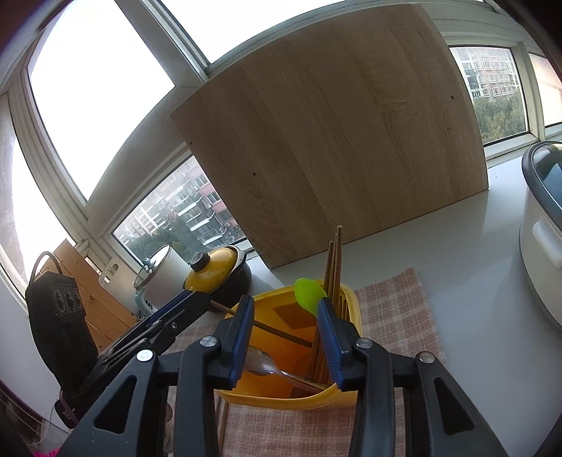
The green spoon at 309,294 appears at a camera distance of eighteen centimetres.
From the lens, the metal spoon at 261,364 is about twenty centimetres away.
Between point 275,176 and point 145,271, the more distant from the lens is point 145,271.
